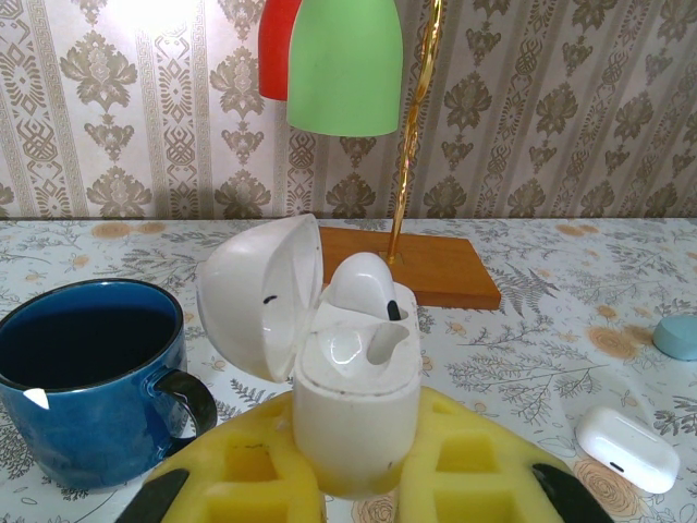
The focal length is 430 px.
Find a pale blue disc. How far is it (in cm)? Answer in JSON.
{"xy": [681, 336], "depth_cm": 39.0}
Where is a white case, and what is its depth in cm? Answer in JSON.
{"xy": [354, 376], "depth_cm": 6.3}
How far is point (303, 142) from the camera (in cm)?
52.1
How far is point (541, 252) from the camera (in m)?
0.557
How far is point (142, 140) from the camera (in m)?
0.473
